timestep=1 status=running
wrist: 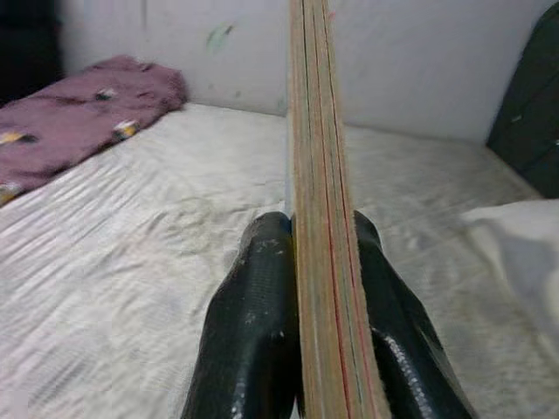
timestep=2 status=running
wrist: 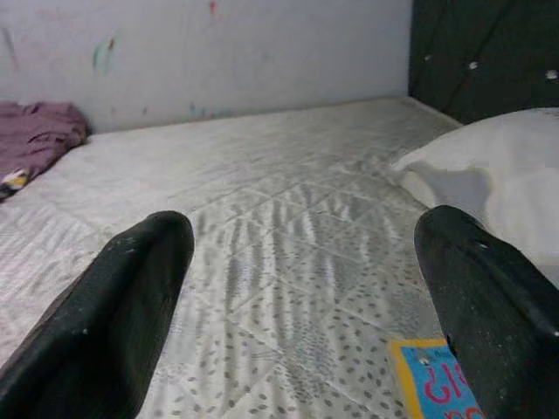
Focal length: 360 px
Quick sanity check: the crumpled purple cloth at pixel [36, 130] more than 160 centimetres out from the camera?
Nope
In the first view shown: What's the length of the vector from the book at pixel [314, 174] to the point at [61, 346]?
Just about 50.9 centimetres.
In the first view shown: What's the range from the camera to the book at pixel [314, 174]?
Somewhere near 7.5 centimetres.
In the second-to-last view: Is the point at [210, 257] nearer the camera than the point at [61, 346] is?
Nope
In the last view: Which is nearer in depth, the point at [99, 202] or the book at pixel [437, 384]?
The book at pixel [437, 384] is nearer the lens.
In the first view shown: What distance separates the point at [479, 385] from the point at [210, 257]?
45.2 centimetres or so.
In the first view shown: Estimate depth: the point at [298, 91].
The depth is 9.0 centimetres.
